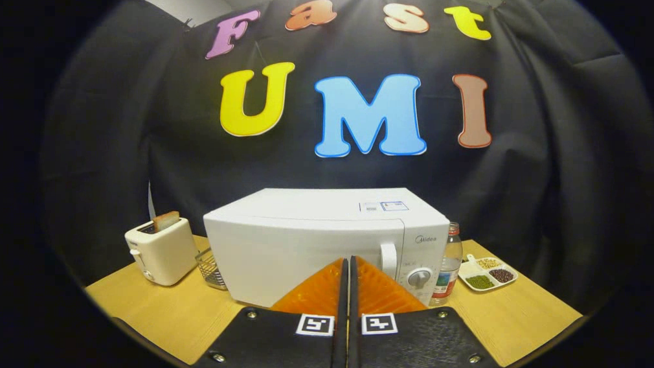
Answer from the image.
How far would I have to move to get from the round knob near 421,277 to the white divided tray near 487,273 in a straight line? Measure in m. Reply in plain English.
0.275 m or so.
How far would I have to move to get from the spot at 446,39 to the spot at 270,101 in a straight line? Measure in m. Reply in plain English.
0.723 m or so.
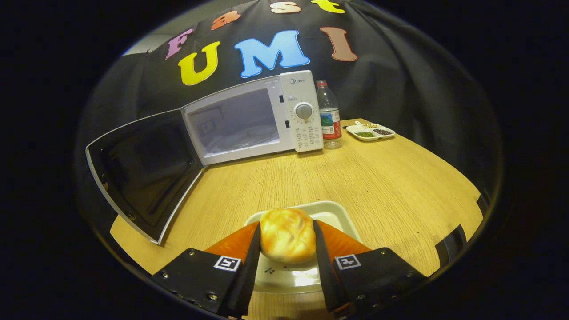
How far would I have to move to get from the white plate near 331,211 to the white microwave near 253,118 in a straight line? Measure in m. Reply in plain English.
0.335 m or so.
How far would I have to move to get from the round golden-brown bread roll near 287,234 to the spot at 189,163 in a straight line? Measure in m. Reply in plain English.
0.394 m or so.
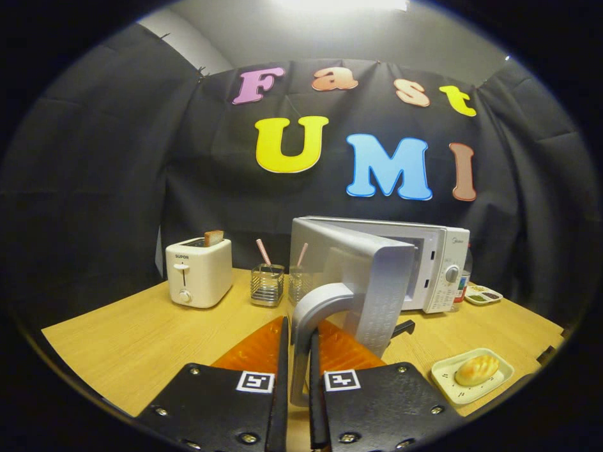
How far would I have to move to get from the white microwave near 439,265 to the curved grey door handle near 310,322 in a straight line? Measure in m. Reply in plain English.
0.391 m or so.
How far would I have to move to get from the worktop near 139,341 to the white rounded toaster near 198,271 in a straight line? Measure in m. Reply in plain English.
0.222 m or so.
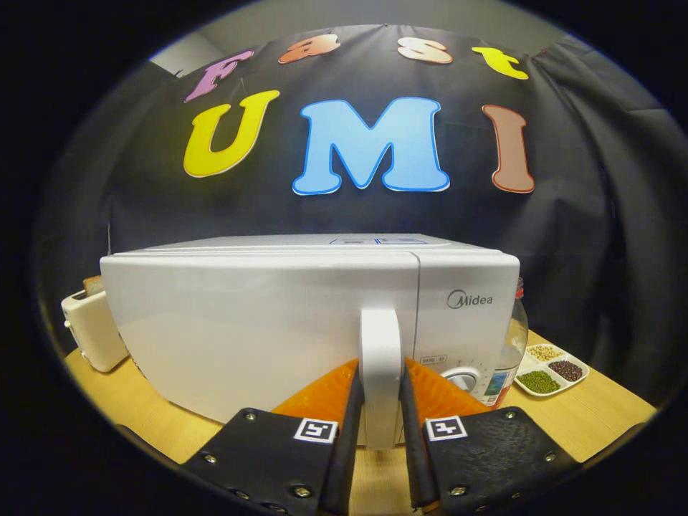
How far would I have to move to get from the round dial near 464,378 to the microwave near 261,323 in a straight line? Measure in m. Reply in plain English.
0.136 m or so.
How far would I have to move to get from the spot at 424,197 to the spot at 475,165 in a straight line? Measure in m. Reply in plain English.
0.163 m or so.
